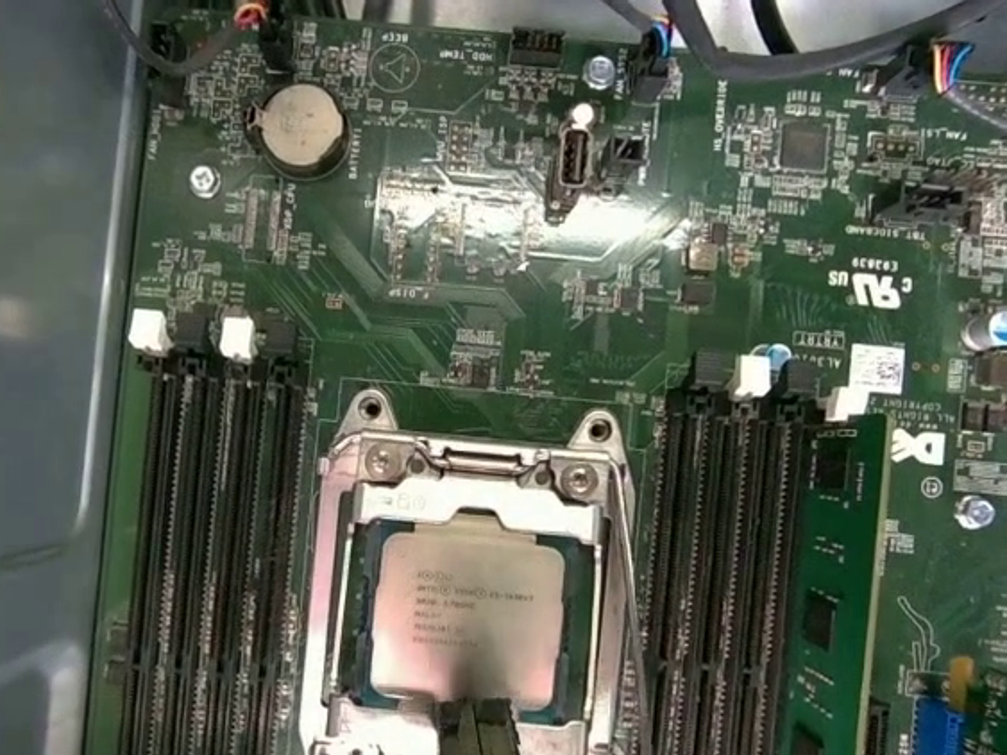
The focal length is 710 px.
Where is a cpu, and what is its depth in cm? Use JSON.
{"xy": [462, 619], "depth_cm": 16.4}
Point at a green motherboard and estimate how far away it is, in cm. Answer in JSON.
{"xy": [455, 269], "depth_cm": 17.4}
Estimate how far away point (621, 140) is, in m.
0.164
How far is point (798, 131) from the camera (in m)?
0.173
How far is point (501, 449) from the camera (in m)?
0.167
